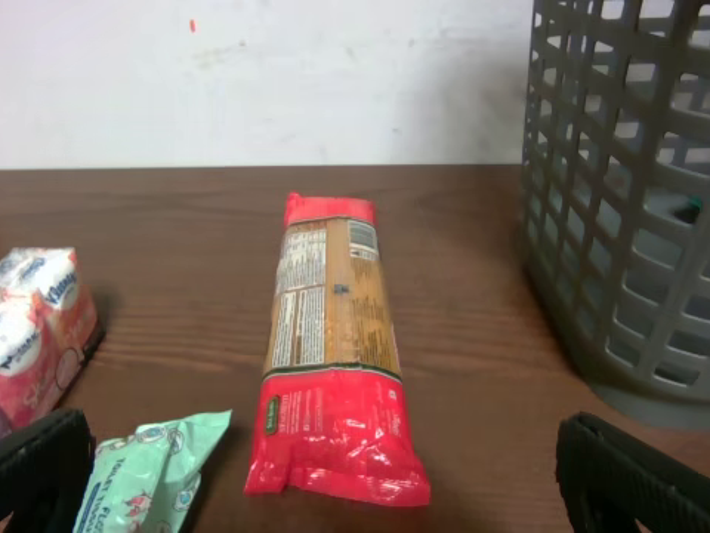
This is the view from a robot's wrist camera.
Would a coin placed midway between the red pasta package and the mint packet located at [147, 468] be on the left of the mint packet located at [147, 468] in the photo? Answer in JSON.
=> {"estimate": "no"}
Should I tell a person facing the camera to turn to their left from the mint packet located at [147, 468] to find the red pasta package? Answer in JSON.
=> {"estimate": "yes"}
